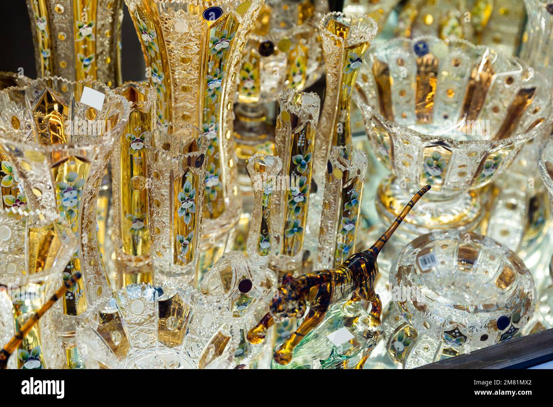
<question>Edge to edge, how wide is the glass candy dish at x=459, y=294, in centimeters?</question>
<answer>That'd be about 13.6 cm.</answer>
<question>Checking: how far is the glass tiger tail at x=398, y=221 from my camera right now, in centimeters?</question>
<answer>Close to 102.9 cm.</answer>
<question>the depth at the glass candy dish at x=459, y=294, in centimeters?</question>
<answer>111.9 cm from the camera.</answer>
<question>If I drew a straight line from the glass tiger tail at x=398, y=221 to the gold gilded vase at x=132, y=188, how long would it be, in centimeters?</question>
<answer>Best guess: 26.5 cm.</answer>
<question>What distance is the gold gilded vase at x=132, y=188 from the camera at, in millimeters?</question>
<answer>1090 mm or so.</answer>
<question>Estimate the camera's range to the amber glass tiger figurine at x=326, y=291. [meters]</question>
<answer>0.978 m from the camera.</answer>
